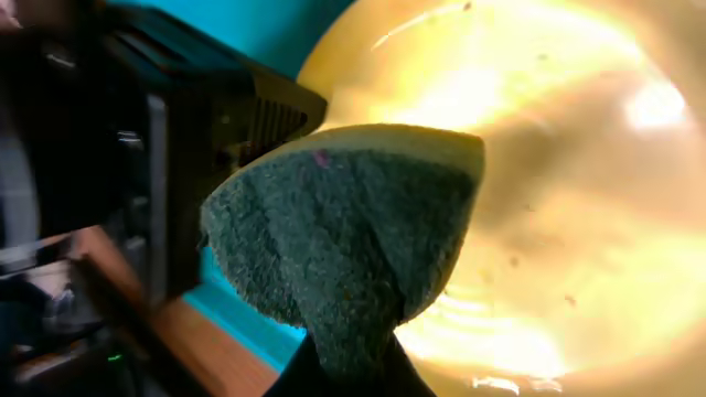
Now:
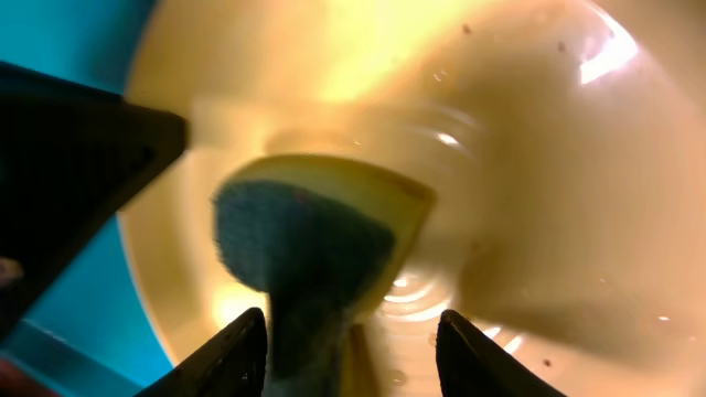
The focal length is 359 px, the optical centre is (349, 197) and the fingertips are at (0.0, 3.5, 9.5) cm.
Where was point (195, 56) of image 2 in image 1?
[342, 59]
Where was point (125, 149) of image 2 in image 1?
[293, 111]
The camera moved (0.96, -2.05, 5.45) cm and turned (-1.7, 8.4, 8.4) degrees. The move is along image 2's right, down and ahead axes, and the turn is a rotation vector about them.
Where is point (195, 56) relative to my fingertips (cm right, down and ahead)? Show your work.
Same point in image 1: (342, 59)
Lens distortion: small
Corrected for the turn = (342, 59) rotated by (1.7, -8.4, -8.4) degrees = (267, 51)
Disparity in x = 267 - 195 = 72 px
Pixels from centre = 267 - 349 = -82 px
Depth = (focal length × move right - pixels from centre × move ahead) / disparity = (359 × 0.96 - (-82) × 5.45) / 72 = (344.64 - (-446.9)) / 72 = 791.54 / 72 = 11.0 cm
Right of the camera = (x - centre x) × depth / focal length = (195 - 349) × 11.0 / 359 = -4.7 cm
Down from the camera = (y - centre y) × depth / focal length = (56 - 197) × 11.0 / 359 = -4.3 cm
Offset = (right, down, depth) - fingertips = (-4.7, -4.3, 11.0) - (0.0, 3.5, 9.5) = (-4.7, -7.8, 1.5) cm
Between the fingers? no
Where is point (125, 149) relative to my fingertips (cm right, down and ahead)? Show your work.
Same point in image 1: (293, 111)
Lens distortion: small
Corrected for the turn = (293, 111) rotated by (1.7, -8.4, -8.4) degrees = (223, 110)
Disparity in x = 223 - 125 = 98 px
Pixels from centre = 223 - 349 = -126 px
Depth = (focal length × move right - pixels from centre × move ahead) / disparity = (359 × 0.96 - (-126) × 5.45) / 98 = (344.64 - (-686.7)) / 98 = 1031.34 / 98 = 10.5 cm
Right of the camera = (x - centre x) × depth / focal length = (125 - 349) × 10.5 / 359 = -6.6 cm
Down from the camera = (y - centre y) × depth / focal length = (149 - 197) × 10.5 / 359 = -1.4 cm
Offset = (right, down, depth) - fingertips = (-6.6, -1.4, 10.5) - (0.0, 3.5, 9.5) = (-6.6, -4.9, 1.0) cm
Between the fingers? no
